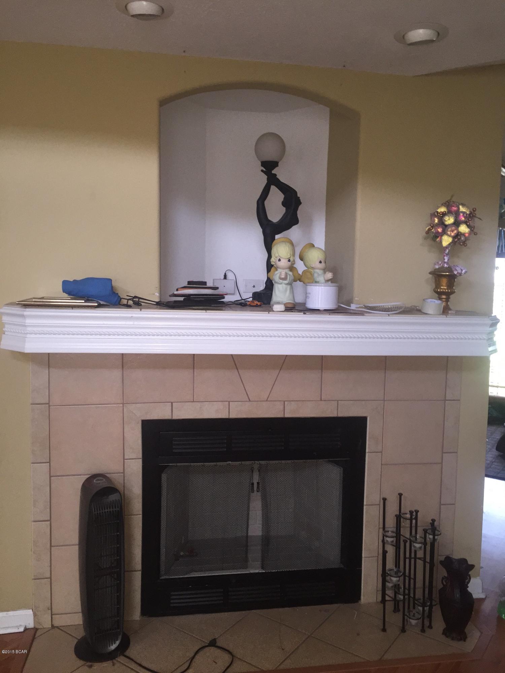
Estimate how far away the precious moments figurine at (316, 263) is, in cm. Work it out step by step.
Endpoints: (310, 243), (310, 283)
Actual span ≈ 18.3 cm
Span in pixels = 283 - 243 = 40 px
Focal length ≈ 560 px
Depth = focal length × actual span / span in pixels = 560 × 18.3 / 40 = 256.2 cm
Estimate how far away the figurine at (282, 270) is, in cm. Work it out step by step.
Endpoints: (281, 237), (286, 309)
Actual span ≈ 29.8 cm
Span in pixels = √((286 - 281)² + (309 - 237)²) = 72 px
Depth = focal length × actual span / span in pixels = 560 × 29.8 / 72 = 231.8 cm
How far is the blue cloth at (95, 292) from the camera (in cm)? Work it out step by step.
Endpoints: (61, 286), (120, 297)
Actual span ≈ 24.5 cm
Span in pixels = √((120 - 61)² + (297 - 286)²) = 60 px
Depth = focal length × actual span / span in pixels = 560 × 24.5 / 60 = 228.7 cm
